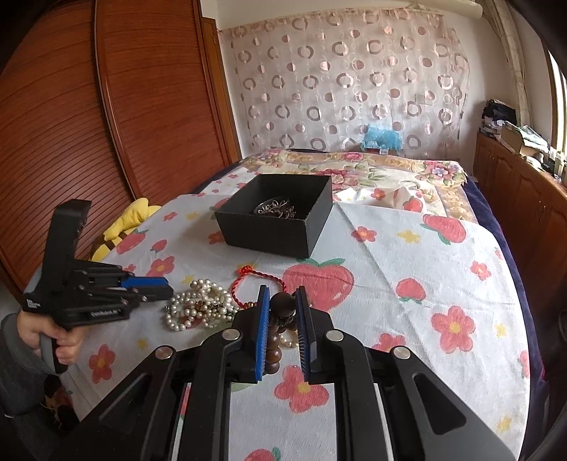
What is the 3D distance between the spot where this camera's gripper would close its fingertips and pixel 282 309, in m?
0.020

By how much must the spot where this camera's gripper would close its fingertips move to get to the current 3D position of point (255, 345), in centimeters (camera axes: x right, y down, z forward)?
(-1.2, 0.4, -5.3)

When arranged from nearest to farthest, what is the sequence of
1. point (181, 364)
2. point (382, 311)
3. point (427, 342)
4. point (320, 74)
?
point (181, 364), point (427, 342), point (382, 311), point (320, 74)

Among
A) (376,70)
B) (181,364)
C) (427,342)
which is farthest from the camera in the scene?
(376,70)

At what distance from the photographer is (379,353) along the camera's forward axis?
0.070 metres

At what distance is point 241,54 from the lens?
159.6cm

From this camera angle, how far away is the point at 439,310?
6.76 inches

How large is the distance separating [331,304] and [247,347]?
149 millimetres

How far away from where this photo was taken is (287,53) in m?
1.481

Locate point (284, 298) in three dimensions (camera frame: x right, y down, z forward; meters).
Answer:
(0.001, 0.032, 0.114)

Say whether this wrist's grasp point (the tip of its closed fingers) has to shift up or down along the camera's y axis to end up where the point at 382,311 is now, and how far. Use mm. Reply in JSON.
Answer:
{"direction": "down", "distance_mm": 34}

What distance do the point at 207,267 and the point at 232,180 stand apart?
0.909 metres

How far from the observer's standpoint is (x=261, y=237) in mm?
269

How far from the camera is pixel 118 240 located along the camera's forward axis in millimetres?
555

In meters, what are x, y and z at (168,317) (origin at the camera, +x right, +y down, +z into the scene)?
(-0.128, 0.088, 0.210)

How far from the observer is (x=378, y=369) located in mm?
64

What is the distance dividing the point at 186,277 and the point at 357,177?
1025 mm

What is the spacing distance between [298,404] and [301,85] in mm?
2197

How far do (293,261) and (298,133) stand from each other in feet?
6.758

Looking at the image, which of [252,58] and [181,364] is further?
[252,58]

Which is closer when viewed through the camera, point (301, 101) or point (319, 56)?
point (319, 56)

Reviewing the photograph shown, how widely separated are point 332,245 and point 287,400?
0.193 m

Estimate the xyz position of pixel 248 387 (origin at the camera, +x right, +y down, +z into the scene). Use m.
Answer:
(-0.028, 0.125, 0.152)

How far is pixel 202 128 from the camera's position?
44.21 inches

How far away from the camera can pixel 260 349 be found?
2.96 inches

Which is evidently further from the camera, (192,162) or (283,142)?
(283,142)

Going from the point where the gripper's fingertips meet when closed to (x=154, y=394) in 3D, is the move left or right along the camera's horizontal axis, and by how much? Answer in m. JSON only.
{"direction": "left", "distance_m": 0.040}
